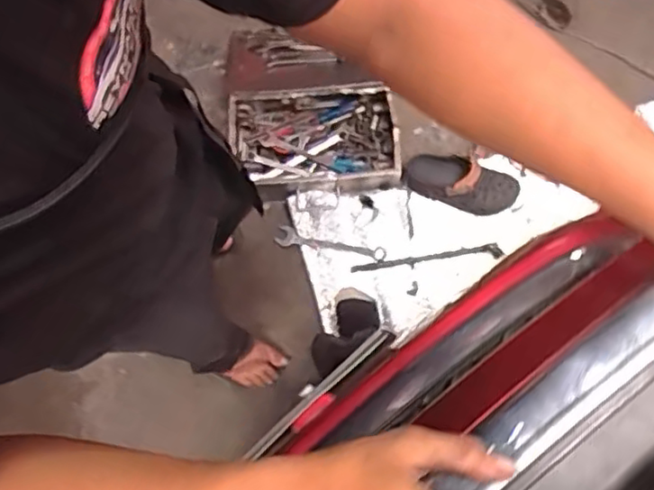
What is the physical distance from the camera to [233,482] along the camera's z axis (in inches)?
14.89

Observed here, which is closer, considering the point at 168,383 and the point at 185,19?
the point at 168,383

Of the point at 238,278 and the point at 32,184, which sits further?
the point at 238,278

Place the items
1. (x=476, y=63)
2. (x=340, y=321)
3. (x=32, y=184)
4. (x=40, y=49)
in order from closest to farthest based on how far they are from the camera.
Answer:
1. (x=40, y=49)
2. (x=32, y=184)
3. (x=476, y=63)
4. (x=340, y=321)

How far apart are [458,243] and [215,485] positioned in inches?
48.46

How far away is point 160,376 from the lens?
1.504m

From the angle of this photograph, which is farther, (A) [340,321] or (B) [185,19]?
(B) [185,19]

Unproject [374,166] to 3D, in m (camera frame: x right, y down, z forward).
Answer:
(0.116, -0.194, 1.578)

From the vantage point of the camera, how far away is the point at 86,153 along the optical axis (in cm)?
32.1

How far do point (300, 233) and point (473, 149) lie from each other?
46.3 centimetres

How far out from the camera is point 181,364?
1524 millimetres

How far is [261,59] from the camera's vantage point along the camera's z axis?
1680mm

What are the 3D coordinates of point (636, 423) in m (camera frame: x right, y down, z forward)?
(0.184, 0.106, 0.381)

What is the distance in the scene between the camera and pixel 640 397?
0.385m

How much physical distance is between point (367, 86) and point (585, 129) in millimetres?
1246

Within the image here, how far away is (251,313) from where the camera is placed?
1.515 metres

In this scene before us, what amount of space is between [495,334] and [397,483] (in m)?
0.197

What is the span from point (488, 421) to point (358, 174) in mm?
1187

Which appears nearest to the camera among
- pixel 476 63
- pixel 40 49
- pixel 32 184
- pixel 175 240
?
pixel 40 49

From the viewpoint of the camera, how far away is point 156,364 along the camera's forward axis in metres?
1.518

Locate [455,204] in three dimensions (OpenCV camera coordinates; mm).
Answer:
(312, -100, 1560)

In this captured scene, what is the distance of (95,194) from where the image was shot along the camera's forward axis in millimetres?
358

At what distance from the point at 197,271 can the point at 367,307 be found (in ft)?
2.335
